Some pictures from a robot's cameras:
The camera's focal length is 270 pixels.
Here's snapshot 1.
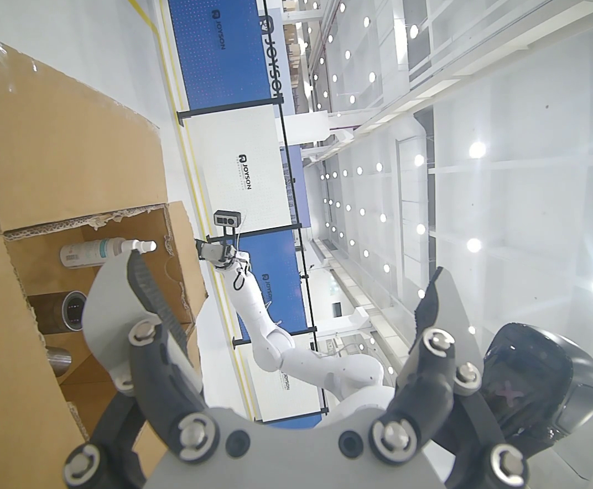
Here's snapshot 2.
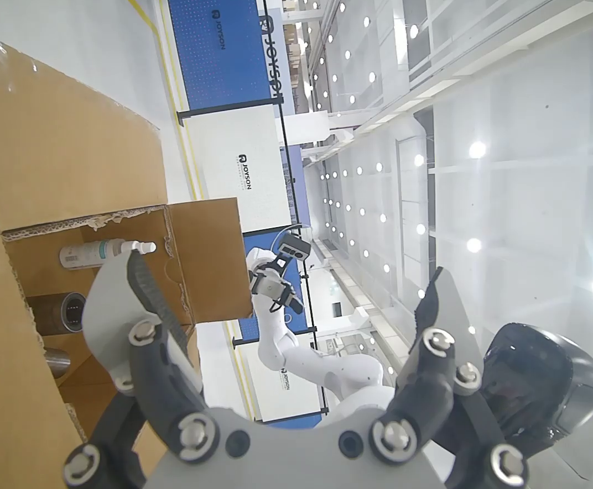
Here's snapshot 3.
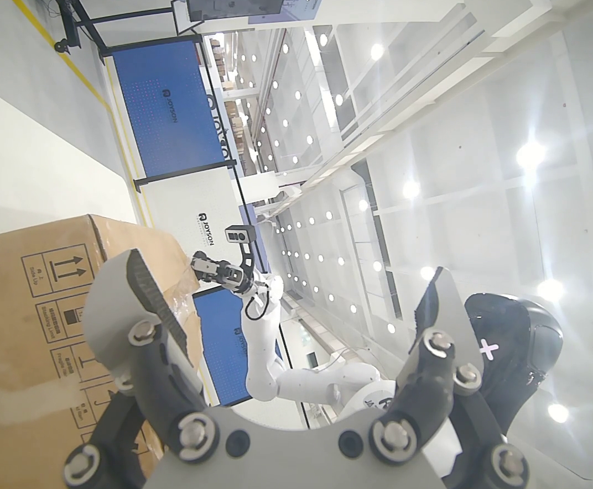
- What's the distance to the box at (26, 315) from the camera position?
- Estimated at 0.19 meters.
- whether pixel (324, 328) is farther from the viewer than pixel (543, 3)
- Yes
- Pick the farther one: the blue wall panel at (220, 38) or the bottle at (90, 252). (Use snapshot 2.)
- The blue wall panel, it's more distant.
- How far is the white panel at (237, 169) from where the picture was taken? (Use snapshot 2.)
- The camera is 2.88 meters from the white panel at (237, 169).
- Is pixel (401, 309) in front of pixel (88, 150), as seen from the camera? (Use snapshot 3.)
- No
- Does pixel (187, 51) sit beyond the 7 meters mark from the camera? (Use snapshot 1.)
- No
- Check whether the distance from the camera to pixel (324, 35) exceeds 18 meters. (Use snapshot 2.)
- No
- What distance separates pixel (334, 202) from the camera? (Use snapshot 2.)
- I'd say 8.36 meters.
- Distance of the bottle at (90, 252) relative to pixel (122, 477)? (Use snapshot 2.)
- Just about 0.42 meters.
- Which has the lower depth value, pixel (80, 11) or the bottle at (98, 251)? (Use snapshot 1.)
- Looks like the bottle at (98, 251).
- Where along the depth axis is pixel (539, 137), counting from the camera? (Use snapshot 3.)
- 2.87 meters.
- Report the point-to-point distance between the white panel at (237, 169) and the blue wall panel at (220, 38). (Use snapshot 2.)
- It comes to 1.27 meters.
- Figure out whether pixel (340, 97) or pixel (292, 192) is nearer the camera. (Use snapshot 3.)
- Should be pixel (340, 97).
